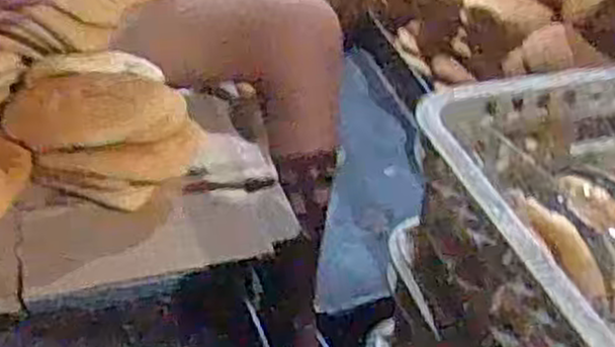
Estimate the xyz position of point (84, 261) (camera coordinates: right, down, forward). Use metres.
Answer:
(-0.215, 0.085, 0.758)

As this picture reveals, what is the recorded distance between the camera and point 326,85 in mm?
969

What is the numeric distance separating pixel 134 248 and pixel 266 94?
29.1cm

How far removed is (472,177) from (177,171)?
1.172 ft

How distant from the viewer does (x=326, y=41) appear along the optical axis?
0.962 m

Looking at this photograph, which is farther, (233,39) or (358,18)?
(358,18)

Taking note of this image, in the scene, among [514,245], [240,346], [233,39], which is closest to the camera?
[514,245]

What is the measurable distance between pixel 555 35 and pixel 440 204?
2.829ft

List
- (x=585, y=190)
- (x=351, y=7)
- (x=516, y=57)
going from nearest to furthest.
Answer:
1. (x=585, y=190)
2. (x=516, y=57)
3. (x=351, y=7)

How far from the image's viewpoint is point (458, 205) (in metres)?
0.560

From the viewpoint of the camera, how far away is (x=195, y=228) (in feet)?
2.614

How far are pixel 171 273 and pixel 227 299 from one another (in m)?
0.060

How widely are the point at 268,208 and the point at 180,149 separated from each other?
0.115 m

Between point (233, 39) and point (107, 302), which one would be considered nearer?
point (107, 302)

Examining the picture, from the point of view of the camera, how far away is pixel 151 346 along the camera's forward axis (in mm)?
714

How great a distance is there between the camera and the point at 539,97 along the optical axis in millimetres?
652

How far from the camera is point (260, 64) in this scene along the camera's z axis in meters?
0.981

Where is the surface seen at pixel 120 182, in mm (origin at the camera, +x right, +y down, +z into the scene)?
(-187, 9, 790)

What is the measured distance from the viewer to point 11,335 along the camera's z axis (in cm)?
69.2

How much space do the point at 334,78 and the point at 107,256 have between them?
368mm

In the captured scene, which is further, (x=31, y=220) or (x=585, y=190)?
(x=31, y=220)

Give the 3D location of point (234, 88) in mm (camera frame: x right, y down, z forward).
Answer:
(-92, -106, 997)

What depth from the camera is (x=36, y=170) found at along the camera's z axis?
31.01 inches
